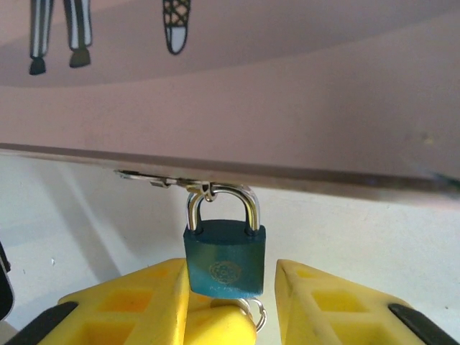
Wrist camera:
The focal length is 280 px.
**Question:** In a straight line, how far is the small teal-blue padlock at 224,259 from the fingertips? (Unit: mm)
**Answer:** approx. 11mm

